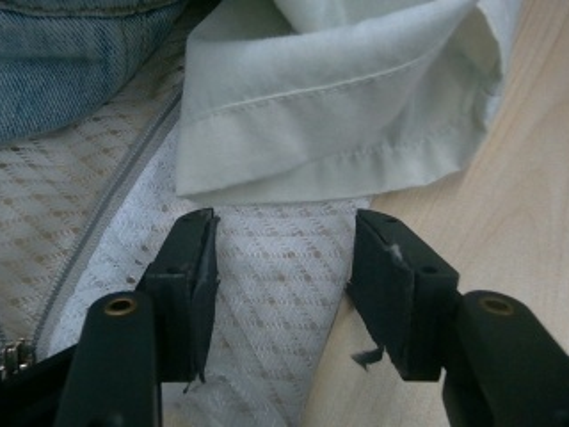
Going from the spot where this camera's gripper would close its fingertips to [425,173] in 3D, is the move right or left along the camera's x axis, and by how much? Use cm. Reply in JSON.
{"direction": "right", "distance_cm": 4.3}

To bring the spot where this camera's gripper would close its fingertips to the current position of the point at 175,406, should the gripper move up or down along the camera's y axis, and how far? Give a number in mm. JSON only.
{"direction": "down", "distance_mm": 38}

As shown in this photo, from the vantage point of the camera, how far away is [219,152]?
9.8 cm

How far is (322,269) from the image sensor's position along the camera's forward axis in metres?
0.097

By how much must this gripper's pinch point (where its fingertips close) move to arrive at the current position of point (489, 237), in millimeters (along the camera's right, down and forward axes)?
(62, 0, 9)

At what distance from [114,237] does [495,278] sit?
4.31 inches

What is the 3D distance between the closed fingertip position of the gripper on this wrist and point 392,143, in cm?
4.4

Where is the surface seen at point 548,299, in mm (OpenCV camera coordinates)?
(78, 26, 119)

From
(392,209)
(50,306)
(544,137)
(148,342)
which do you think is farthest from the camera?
(544,137)

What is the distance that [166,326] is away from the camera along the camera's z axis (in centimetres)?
6.8

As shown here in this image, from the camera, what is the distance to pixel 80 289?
0.091 metres

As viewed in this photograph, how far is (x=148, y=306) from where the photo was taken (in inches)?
2.49

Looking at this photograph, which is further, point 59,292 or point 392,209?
point 392,209

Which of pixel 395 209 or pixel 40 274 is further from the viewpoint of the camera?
pixel 395 209

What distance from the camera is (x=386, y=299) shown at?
0.253ft

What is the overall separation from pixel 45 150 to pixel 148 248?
0.042m

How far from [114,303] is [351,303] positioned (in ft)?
0.197

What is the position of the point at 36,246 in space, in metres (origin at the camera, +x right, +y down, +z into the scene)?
(-0.063, 0.008, 0.093)

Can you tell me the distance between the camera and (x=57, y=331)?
88 mm

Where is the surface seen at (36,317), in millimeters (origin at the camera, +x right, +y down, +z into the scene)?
(-60, 25, 88)

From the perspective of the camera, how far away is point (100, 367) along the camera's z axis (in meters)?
0.051

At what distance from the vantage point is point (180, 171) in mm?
99

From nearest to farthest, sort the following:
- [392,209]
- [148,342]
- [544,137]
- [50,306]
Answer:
[148,342] → [50,306] → [392,209] → [544,137]

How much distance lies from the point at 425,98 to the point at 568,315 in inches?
3.07

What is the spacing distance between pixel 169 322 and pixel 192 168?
0.044m
